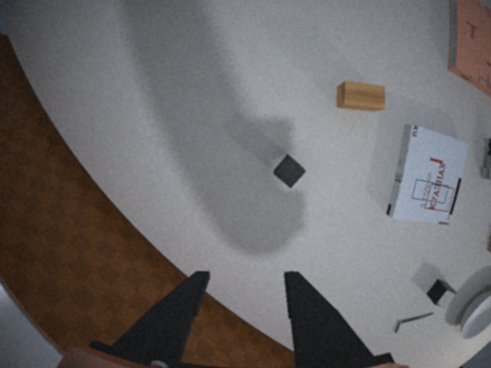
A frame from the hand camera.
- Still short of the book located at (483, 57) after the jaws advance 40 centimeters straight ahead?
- no
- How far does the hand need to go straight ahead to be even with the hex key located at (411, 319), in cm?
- 16.9 centimeters
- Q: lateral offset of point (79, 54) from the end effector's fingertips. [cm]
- 30.8 centimeters to the left
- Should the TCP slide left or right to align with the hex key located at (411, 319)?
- right
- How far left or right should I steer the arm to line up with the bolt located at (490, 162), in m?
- 0.363 meters to the right
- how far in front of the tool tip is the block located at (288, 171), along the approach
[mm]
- 169 millimeters
